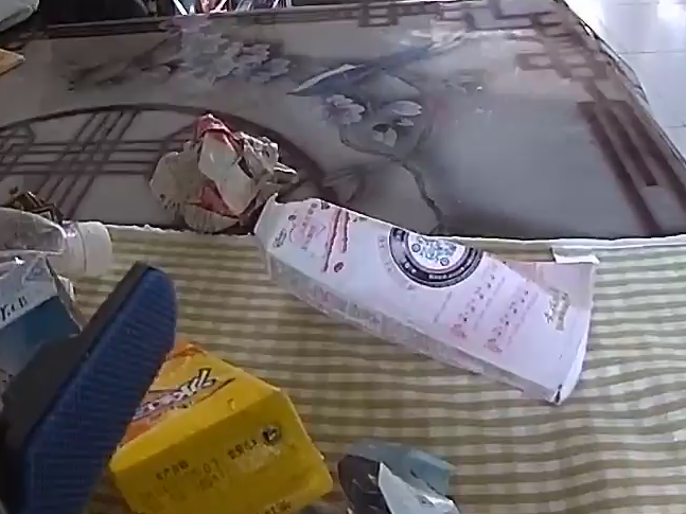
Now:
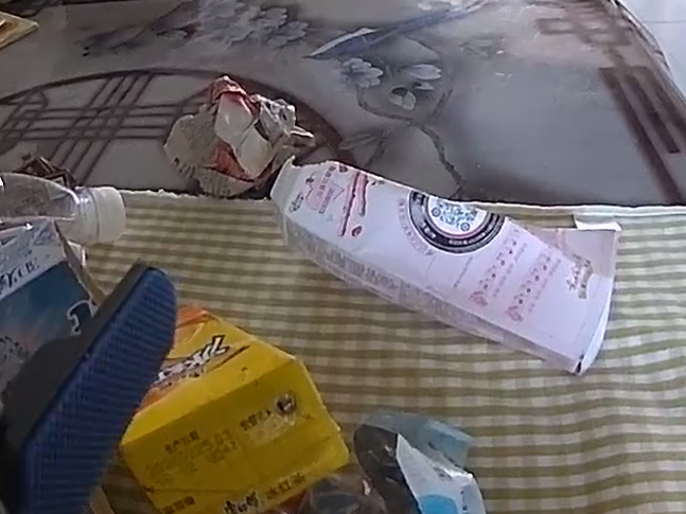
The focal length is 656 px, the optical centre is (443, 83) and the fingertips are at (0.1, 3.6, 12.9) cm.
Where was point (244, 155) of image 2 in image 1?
[228, 191]
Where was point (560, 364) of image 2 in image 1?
[539, 394]
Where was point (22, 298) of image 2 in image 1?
[15, 332]
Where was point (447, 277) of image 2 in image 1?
[428, 311]
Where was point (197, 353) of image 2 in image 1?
[185, 385]
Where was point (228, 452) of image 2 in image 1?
[216, 479]
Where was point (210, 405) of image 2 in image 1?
[198, 435]
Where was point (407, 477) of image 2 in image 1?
[390, 504]
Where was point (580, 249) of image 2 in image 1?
[557, 282]
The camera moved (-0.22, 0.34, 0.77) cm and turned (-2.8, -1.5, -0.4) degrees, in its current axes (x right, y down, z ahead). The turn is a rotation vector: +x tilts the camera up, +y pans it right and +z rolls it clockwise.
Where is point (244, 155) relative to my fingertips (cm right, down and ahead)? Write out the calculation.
Same point in image 1: (228, 191)
Lens distortion: small
Corrected for the turn = (228, 191) rotated by (2.8, 1.5, 0.4) degrees = (248, 156)
Disparity in x = 248 - 244 = 4 px, too small to triangulate
Estimated depth ≈ 35.3 cm
Right of the camera ≈ -11.1 cm
Down from the camera ≈ 4.0 cm
From the fingertips = (right, down, depth) - fingertips = (-11.1, 4.0, 35.3) - (0.1, 3.6, 12.9) = (-11.2, 0.4, 22.4) cm
Between the fingers? no
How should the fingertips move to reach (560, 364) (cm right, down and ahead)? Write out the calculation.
Same point in image 1: (539, 394)
Lens distortion: too large to triangulate
Estimated depth ≈ 26.5 cm
Right of the camera ≈ 5.1 cm
Down from the camera ≈ 12.3 cm
From the fingertips = (right, down, depth) - fingertips = (5.1, 12.3, 26.5) - (0.1, 3.6, 12.9) = (5.0, 8.7, 13.6) cm
Between the fingers? no
